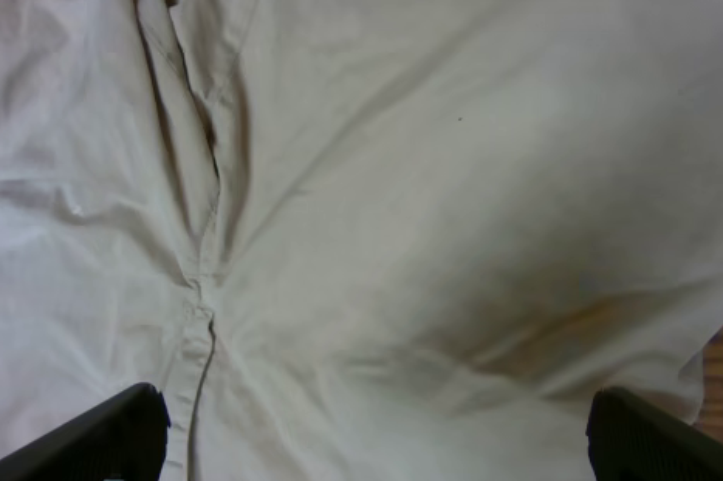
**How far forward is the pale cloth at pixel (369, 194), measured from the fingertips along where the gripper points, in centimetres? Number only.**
15.8

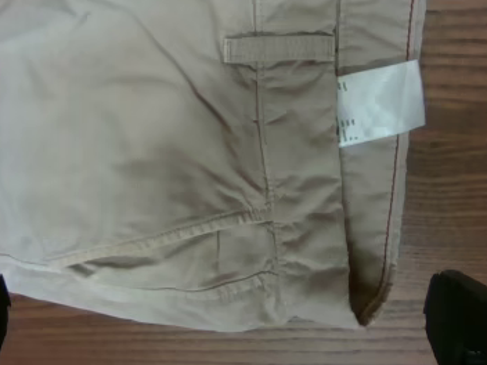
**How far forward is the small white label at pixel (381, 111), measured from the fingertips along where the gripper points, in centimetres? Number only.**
14.6

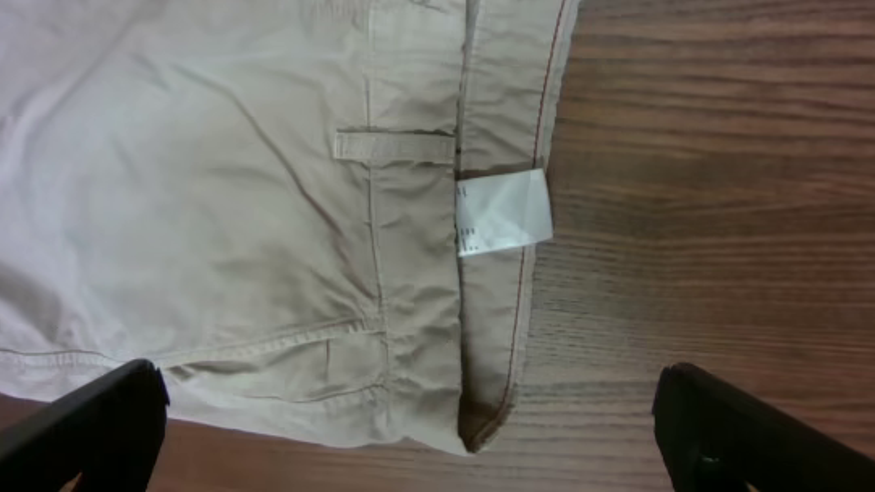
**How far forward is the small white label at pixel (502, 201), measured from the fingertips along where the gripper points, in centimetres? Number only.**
14.9

